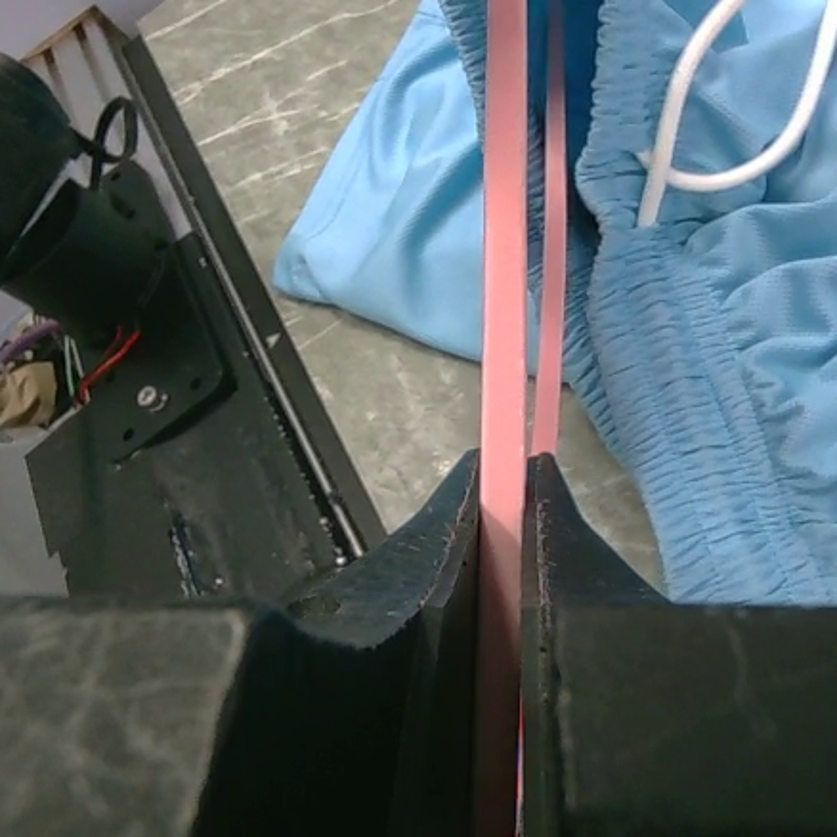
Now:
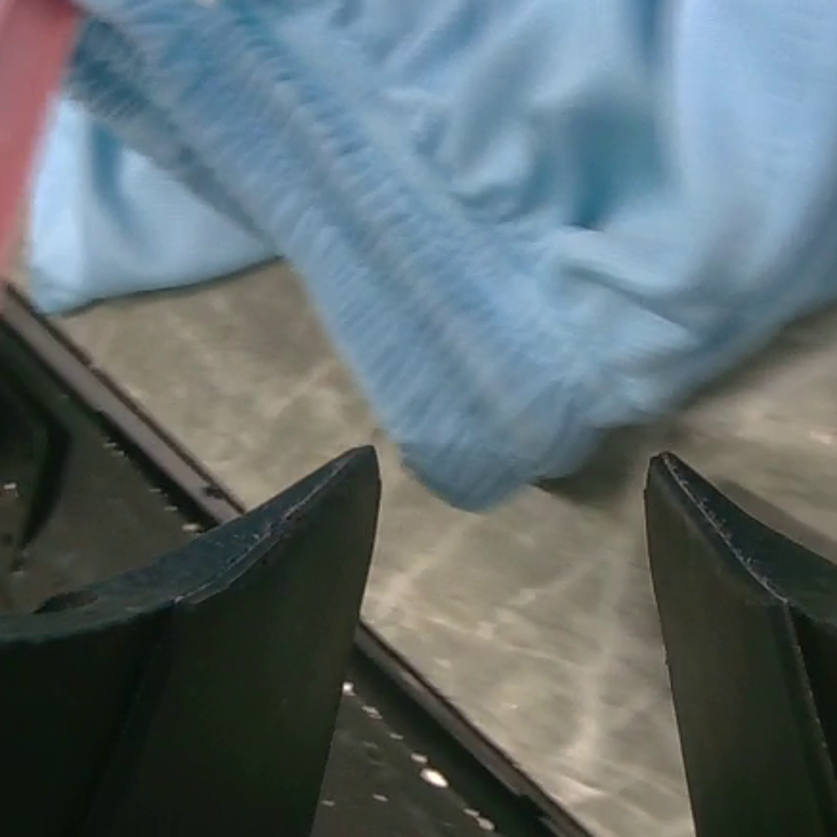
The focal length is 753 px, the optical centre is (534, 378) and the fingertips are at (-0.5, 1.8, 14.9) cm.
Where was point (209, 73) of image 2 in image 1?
[623, 273]
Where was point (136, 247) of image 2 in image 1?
[409, 296]
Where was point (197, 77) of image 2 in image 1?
[617, 273]
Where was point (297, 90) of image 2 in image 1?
[668, 314]
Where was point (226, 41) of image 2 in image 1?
[641, 255]
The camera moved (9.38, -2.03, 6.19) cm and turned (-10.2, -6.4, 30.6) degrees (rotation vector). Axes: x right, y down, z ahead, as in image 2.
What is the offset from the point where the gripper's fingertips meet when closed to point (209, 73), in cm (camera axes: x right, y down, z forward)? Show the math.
In image 1: (623, 273)
Lens distortion: small
Without the rotation = (623, 273) rotated by (10.2, 6.4, -30.6) degrees = (605, 79)
Parallax in x = 605 - 209 = 396 px
Pixels from centre = 605 - 534 = 71 px
Depth = (focal length · move right - pixels from centre · move ahead) / parallax = (753 · 9.38 - 71 · 6.19) / 396 = (7063.14 - 439.49) / 396 = 6623.65 / 396 = 16.7 cm
Right of the camera = (x - centre x) · depth / focal length = (209 - 534) · 16.7 / 753 = -7.2 cm
Down from the camera = (y - centre y) · depth / focal length = (73 - 378) · 16.7 / 753 = -6.8 cm
Offset = (right, down, depth) - fingertips = (-7.2, -6.8, 16.7) - (-0.5, 1.8, 14.9) = (-6.7, -8.6, 1.8) cm
Between the fingers? no
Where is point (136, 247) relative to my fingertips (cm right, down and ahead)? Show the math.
In image 1: (409, 296)
Lens distortion: small
Without the rotation = (409, 296) rotated by (10.2, 6.4, -30.6) degrees = (428, 220)
Parallax in x = 428 - 136 = 292 px
Pixels from centre = 428 - 534 = -106 px
Depth = (focal length · move right - pixels from centre · move ahead) / parallax = (753 · 9.38 - (-106) · 6.19) / 292 = (7063.14 - (-656.14)) / 292 = 7719.28 / 292 = 26.4 cm
Right of the camera = (x - centre x) · depth / focal length = (136 - 534) · 26.4 / 753 = -14.0 cm
Down from the camera = (y - centre y) · depth / focal length = (247 - 378) · 26.4 / 753 = -4.6 cm
Offset = (right, down, depth) - fingertips = (-14.0, -4.6, 26.4) - (-0.5, 1.8, 14.9) = (-13.5, -6.4, 11.5) cm
Between the fingers? no
